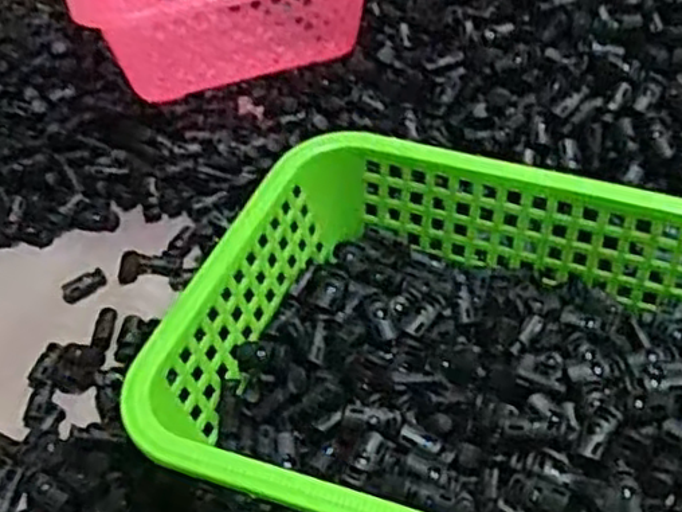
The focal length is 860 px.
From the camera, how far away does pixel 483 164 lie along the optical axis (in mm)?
466

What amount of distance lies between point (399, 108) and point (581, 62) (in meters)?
0.116

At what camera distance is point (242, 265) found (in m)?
0.435

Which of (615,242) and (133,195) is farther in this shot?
(133,195)

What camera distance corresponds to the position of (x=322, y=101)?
62.8cm

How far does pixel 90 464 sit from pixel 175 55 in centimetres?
30.7

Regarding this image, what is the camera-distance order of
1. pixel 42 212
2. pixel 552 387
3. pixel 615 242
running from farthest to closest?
pixel 42 212
pixel 615 242
pixel 552 387

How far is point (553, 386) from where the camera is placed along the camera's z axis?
0.391m

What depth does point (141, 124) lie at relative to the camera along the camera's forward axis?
0.623 metres

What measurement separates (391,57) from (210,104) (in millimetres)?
148

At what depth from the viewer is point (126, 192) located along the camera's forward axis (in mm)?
596

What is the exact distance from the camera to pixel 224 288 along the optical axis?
16.70 inches

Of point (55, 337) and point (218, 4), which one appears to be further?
point (218, 4)

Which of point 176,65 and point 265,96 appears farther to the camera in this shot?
point 265,96

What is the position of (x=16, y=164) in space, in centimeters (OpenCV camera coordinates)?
(-22.0, -6.1, 59.2)

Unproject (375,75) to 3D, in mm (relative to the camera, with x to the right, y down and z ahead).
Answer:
(23, -122, 608)

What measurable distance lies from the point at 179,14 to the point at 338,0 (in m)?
0.113

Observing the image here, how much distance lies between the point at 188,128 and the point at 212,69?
0.148ft

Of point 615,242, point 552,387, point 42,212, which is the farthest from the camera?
point 42,212

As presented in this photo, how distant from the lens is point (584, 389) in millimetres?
388

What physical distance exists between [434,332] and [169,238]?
216mm

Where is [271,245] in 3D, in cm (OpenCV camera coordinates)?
(-3.7, -0.5, 45.6)

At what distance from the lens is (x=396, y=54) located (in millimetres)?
611
